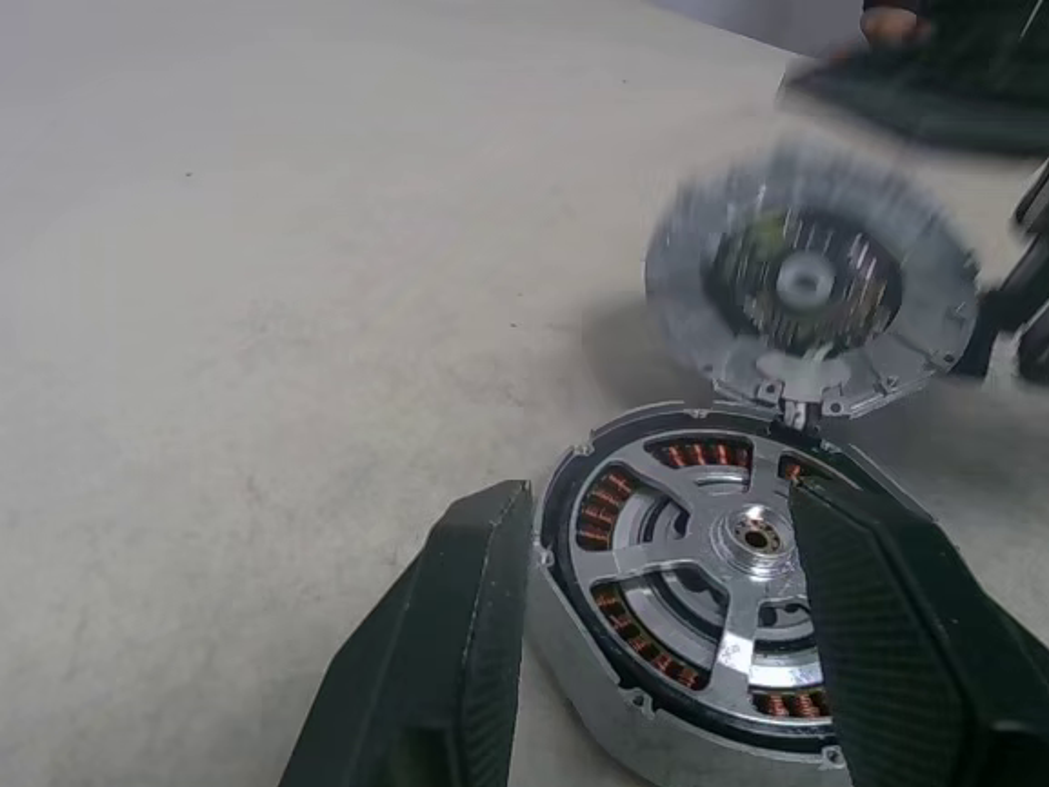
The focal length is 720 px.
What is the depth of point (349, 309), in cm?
24.5
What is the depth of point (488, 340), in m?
0.242
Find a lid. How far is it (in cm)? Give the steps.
Position in the image: (809, 280)
Edge pixels: (671, 349), (942, 221)
Apparent size = √((942 - 671)² + (349 - 221)²) = 300 px
Actual size ≈ 8.1 cm
Distance from the camera = focal length · actual size / apparent size = 720 · 8.1 / 300 = 19.4 cm
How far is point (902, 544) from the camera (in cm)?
7.4
